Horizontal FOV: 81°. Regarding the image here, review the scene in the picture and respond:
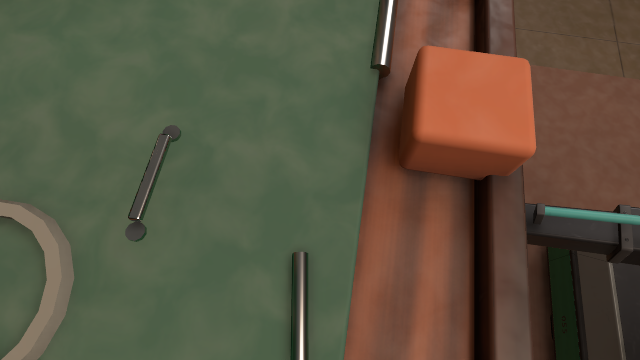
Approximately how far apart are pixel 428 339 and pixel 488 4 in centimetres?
32.0

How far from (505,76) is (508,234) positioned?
121 mm

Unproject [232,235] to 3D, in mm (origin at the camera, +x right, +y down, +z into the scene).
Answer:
(-67, 42, 285)

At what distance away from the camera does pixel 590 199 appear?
4.231 ft

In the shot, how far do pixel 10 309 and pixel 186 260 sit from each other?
123 mm

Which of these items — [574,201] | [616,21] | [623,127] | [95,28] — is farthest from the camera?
[616,21]

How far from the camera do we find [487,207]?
0.958ft

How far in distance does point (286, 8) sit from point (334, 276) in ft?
0.878

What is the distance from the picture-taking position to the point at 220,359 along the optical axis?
0.252 metres

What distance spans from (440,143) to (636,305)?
39.83 inches

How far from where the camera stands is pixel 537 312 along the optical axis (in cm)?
114.2

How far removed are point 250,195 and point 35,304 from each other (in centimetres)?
16.7

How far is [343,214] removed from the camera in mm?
293

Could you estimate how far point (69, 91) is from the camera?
334 millimetres

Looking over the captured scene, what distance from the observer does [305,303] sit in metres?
0.261

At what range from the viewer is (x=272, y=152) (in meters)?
0.313

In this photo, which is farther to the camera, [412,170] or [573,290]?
[573,290]

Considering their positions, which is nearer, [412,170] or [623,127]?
[412,170]

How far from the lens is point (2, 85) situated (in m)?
0.336

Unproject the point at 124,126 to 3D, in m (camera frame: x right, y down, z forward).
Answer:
(-0.168, -0.046, 0.321)

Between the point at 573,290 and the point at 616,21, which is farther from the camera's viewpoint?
the point at 616,21

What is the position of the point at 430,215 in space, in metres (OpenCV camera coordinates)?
(0.090, 0.029, 0.306)

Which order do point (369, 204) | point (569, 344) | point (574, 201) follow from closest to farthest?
point (369, 204), point (569, 344), point (574, 201)
